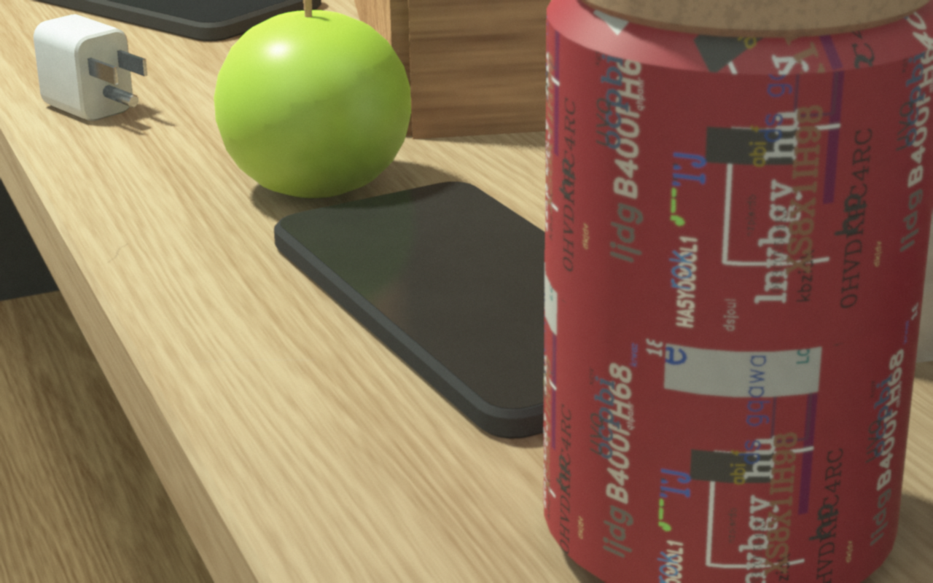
closest to lens, point column 81, row 97 or point column 926, row 124: point column 926, row 124
depth at point column 485, row 369: 17.2 in
which farther the charger seen at column 86, row 67 or the phone seen at column 440, row 291: the charger
point column 776, row 379 vs point column 541, row 29 closest: point column 776, row 379
range point column 926, row 124 to the phone seen at column 440, row 291: 7.4 in
measured depth of point column 535, row 92: 24.1 in
d(the charger seen at column 86, row 67, point column 535, row 92): 6.4 in
